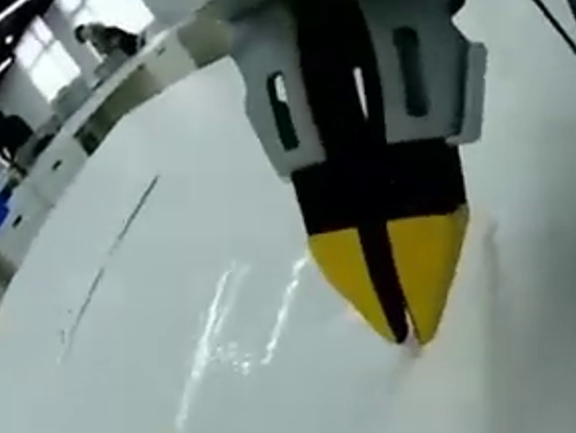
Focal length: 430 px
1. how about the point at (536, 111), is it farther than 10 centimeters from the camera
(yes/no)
Yes.
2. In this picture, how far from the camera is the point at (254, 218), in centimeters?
39.4 centimeters.
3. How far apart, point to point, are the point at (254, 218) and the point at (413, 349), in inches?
8.5 inches.
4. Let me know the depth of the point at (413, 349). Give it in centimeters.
21.5 centimeters.
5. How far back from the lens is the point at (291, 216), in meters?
0.363 meters.
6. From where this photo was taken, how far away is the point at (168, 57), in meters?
3.260 meters.
